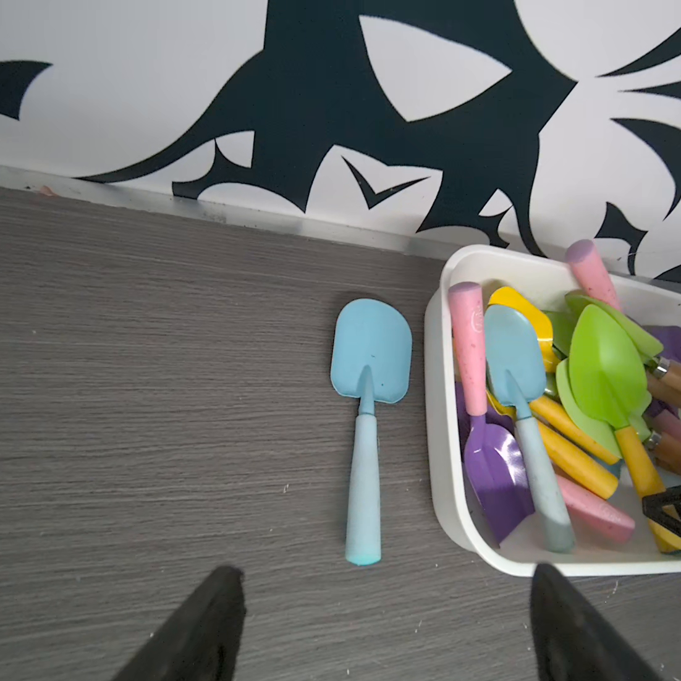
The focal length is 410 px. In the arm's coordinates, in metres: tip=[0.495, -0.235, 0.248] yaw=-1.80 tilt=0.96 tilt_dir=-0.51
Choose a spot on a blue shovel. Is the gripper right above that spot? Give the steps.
Blue shovel: pixel (371, 346)
Where the gripper would land: (258, 572)
Gap right in the image ≈ 0.076 m
Gap up in the image ≈ 0.169 m
Image right, in the arm's axes = (cos(yaw), sin(yaw)) = (cos(-1.80), sin(-1.80)) = (-0.227, -0.974)
Image up, in the arm's axes = (-sin(yaw), cos(yaw)) = (0.974, -0.227)
Move = gap right × image right + gap up × image up = 0.076 × (-0.227, -0.974) + 0.169 × (0.974, -0.227) = (0.147, -0.112) m
Target = tip + move = (0.495, -0.235) + (0.147, -0.112) = (0.642, -0.347) m
Distance to move = √(0.147² + (-0.112)²) = 0.185 m
Lined up (within 0.02 m)? 0.185 ≥ 0.02, so no
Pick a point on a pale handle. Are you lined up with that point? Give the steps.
Pale handle: pixel (466, 302)
Where the gripper would land: (258, 572)
Gap right in the image ≈ 0.124 m
Gap up in the image ≈ 0.176 m
Image right, in the arm's axes = (cos(yaw), sin(yaw)) = (cos(-1.80), sin(-1.80)) = (-0.227, -0.974)
Image up, in the arm's axes = (-sin(yaw), cos(yaw)) = (0.974, -0.227)
Move = gap right × image right + gap up × image up = 0.124 × (-0.227, -0.974) + 0.176 × (0.974, -0.227) = (0.143, -0.161) m
Target = tip + move = (0.495, -0.235) + (0.143, -0.161) = (0.638, -0.396) m
Distance to move = √(0.143² + (-0.161)²) = 0.215 m
Lined up (within 0.02 m)? 0.215 ≥ 0.02, so no
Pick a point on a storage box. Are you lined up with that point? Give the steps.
Storage box: pixel (490, 266)
Where the gripper would land: (258, 572)
Gap right in the image ≈ 0.171 m
Gap up in the image ≈ 0.235 m
Image right, in the arm's axes = (cos(yaw), sin(yaw)) = (cos(-1.80), sin(-1.80)) = (-0.227, -0.974)
Image up, in the arm's axes = (-sin(yaw), cos(yaw)) = (0.974, -0.227)
Move = gap right × image right + gap up × image up = 0.171 × (-0.227, -0.974) + 0.235 × (0.974, -0.227) = (0.190, -0.220) m
Target = tip + move = (0.495, -0.235) + (0.190, -0.220) = (0.685, -0.455) m
Distance to move = √(0.190² + (-0.220)²) = 0.291 m
Lined up (within 0.02 m)? 0.291 ≥ 0.02, so no
